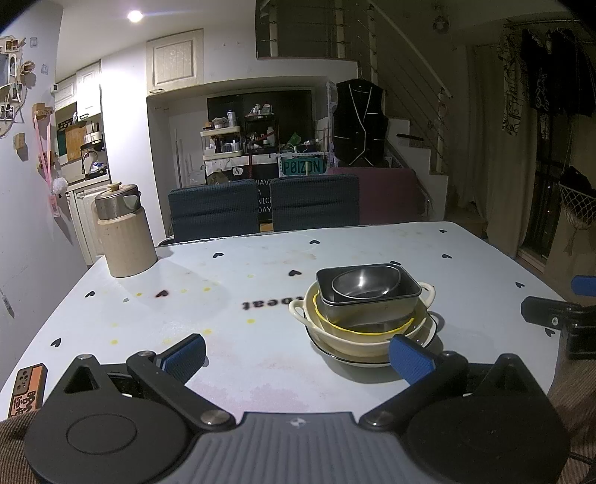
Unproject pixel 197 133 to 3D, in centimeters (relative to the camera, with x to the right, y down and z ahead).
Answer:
(-94.2, -130.6, 225.9)

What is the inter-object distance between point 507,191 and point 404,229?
2.39 meters

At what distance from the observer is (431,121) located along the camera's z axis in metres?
2.02

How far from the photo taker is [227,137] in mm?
2058

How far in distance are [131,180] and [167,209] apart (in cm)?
43.6

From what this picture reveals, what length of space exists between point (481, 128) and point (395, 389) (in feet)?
10.68

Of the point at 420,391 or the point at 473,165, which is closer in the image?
the point at 420,391

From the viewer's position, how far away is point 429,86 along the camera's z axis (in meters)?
1.85

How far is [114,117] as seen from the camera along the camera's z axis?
164.8 centimetres

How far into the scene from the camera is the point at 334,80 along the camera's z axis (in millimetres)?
1768

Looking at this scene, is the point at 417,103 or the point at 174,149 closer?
the point at 417,103

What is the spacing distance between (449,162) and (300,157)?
1.63 meters

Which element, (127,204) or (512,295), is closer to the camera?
(512,295)

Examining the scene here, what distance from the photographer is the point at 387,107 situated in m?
1.94

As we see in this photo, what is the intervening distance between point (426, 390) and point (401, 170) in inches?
92.14

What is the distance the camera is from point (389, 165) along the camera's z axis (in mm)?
2149

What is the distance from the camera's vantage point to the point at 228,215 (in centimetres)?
111.1

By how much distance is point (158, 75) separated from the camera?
1548mm

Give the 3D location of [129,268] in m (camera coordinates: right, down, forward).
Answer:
(-0.425, -0.008, 0.610)

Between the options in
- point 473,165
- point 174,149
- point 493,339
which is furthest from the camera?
point 473,165

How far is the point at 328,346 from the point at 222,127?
218.3 centimetres

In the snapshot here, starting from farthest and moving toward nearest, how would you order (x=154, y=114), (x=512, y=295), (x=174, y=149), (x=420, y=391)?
(x=174, y=149) > (x=154, y=114) > (x=512, y=295) > (x=420, y=391)

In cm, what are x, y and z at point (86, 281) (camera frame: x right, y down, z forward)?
(-57.4, 2.6, 59.9)
